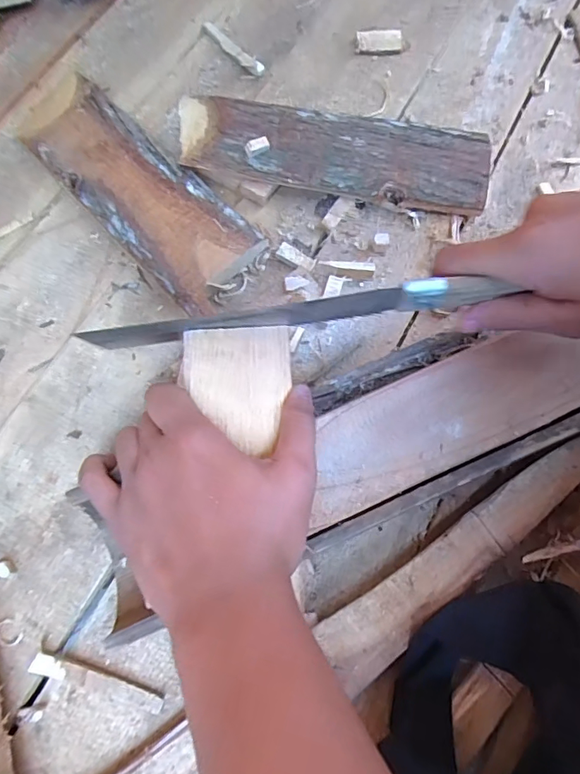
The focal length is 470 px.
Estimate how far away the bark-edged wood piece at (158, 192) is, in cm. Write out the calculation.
Edges: (47, 94), (235, 281)
True span ≈ 21.6 cm
Apparent span = √((235 − 47)² + (281 − 94)²) = 265 px
Depth = focal length × true span / apparent span = 470 × 21.6 / 265 = 38.3 cm
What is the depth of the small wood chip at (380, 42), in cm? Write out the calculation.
Edges: (355, 44), (404, 42)
True span ≈ 4.6 cm
Apparent span = √((404 − 355)² + (44 − 42)²) = 49 px
Depth = focal length × true span / apparent span = 470 × 4.6 / 49 = 44.1 cm
